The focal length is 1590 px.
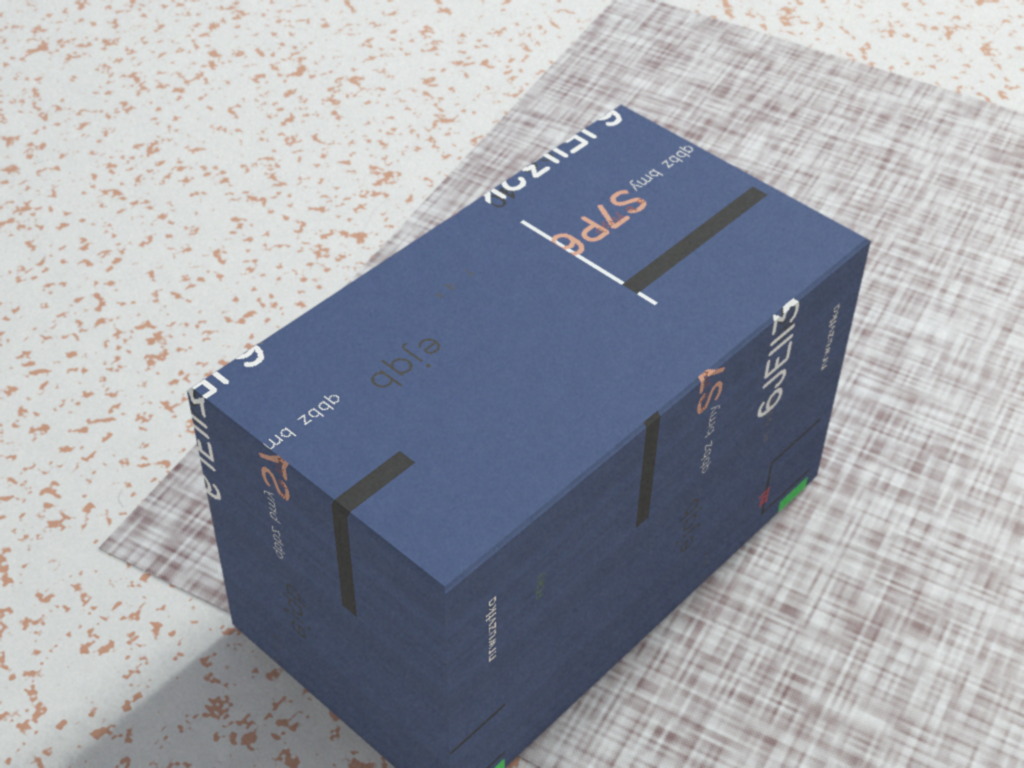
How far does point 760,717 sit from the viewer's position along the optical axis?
32.6 centimetres

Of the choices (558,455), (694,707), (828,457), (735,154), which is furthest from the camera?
(735,154)

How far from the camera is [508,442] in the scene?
0.916ft

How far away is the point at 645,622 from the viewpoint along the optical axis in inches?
13.17

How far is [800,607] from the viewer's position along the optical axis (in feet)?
1.14

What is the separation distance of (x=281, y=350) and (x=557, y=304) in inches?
2.09

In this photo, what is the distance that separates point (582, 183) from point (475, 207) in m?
0.02

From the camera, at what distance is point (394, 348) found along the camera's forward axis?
29.5 cm

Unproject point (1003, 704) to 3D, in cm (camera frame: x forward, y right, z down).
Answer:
(32.9, 10.2, 6.6)

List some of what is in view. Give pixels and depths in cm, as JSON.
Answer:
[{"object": "box", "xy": [525, 438], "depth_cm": 28.0}]

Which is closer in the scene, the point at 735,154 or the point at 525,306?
the point at 525,306

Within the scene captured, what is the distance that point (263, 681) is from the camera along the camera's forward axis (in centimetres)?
33.1

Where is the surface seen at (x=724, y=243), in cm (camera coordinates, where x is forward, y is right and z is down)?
(31.7, 4.2, -2.8)

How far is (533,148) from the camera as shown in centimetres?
45.7

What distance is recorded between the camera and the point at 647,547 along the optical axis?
31.3 cm

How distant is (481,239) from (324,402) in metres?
0.05

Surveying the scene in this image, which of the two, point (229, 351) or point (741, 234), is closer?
point (741, 234)

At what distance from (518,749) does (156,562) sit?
94mm
